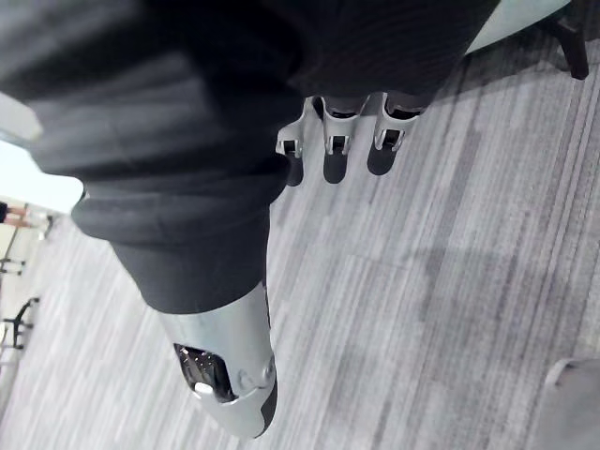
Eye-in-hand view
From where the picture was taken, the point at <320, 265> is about 79.3 centimetres away.
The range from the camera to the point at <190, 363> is 7.4 centimetres.
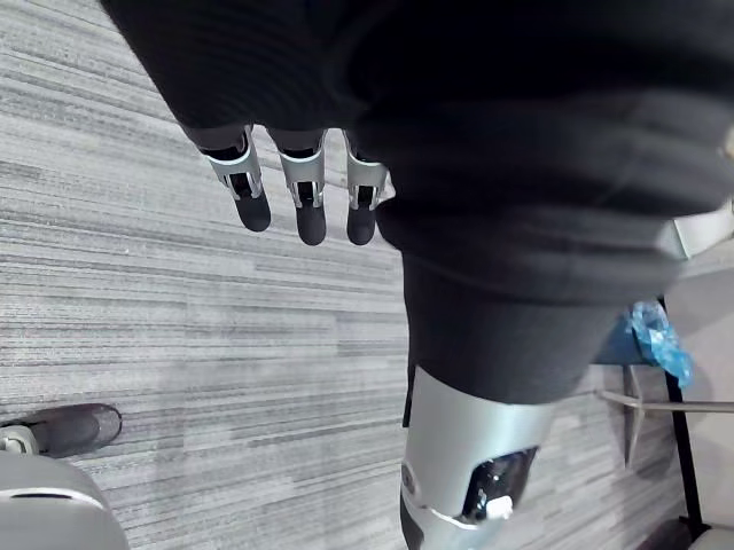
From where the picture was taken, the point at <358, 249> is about 77.6 centimetres away.
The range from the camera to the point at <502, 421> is 7.6 centimetres.
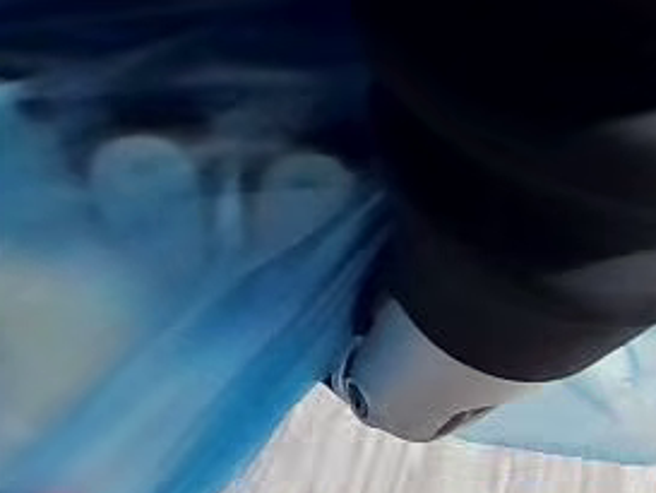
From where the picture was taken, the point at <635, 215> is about 6.8 centimetres away.
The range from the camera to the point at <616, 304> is 8.1 centimetres.
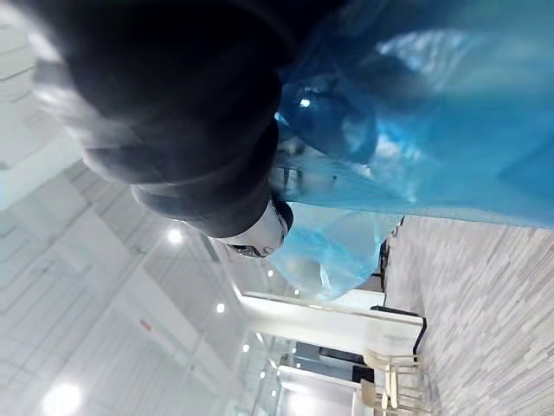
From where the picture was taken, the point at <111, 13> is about 10.1 centimetres away.
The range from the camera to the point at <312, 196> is 16.3 centimetres.
